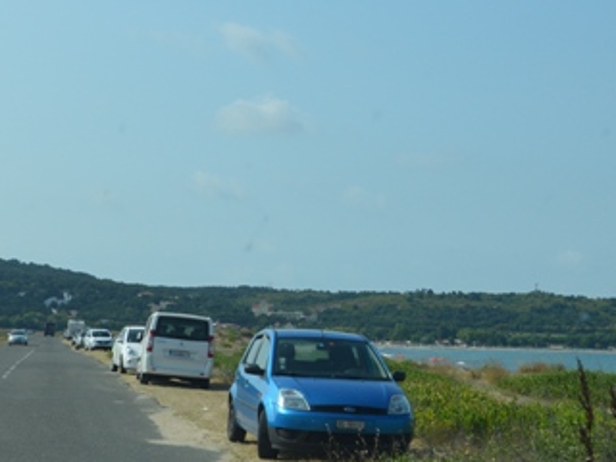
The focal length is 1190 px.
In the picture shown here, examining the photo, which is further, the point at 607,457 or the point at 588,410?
the point at 607,457

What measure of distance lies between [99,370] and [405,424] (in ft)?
102

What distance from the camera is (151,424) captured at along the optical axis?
67.0ft

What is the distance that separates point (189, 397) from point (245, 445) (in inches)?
444

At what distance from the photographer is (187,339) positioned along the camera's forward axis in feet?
105

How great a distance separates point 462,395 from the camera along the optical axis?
65.1ft

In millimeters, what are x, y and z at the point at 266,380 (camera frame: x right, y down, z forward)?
(-534, 1929, 15313)

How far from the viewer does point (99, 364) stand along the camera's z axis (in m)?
51.2

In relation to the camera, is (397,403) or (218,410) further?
(218,410)

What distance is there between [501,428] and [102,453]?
5.47m

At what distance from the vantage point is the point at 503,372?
42623 millimetres

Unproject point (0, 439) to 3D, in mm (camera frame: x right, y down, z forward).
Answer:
(-4341, 2956, 16820)

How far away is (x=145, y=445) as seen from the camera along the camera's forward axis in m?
16.7

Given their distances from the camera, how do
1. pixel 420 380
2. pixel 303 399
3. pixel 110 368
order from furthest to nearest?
1. pixel 110 368
2. pixel 420 380
3. pixel 303 399

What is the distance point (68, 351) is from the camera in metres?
74.2

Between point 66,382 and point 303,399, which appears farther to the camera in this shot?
point 66,382

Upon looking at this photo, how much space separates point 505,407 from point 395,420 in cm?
410

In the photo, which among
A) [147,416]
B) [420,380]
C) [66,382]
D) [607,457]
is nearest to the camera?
[607,457]

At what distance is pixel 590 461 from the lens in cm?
916

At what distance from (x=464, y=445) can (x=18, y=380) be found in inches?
865

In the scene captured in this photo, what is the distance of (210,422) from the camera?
69.3 ft

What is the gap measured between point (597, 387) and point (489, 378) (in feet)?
37.5

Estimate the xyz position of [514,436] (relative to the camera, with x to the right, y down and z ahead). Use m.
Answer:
(2.72, 2.70, 15.53)
